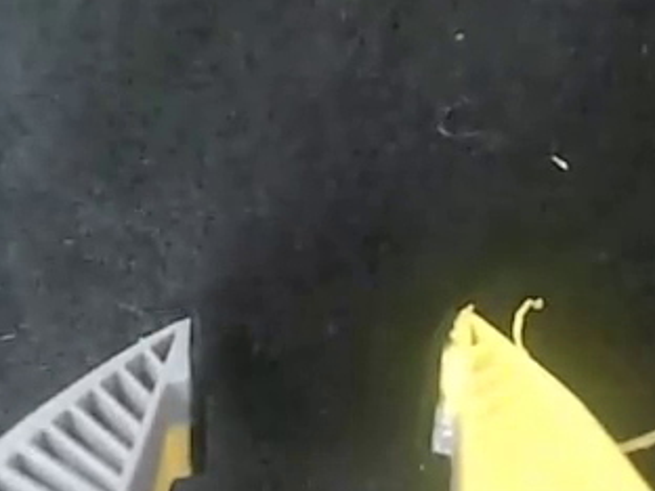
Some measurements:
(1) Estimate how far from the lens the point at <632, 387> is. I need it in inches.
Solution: Approximately 4.9 inches
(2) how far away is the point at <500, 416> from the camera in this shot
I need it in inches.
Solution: Approximately 4.1 inches
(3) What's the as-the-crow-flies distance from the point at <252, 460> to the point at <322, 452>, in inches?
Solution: Approximately 0.4 inches
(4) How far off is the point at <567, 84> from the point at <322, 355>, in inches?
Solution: Approximately 1.8 inches
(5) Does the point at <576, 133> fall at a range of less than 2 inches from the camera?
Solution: No
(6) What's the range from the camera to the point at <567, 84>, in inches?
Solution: Approximately 4.7 inches
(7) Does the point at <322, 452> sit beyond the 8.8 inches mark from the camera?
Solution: No
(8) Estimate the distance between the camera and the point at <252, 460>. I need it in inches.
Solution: Approximately 5.1 inches
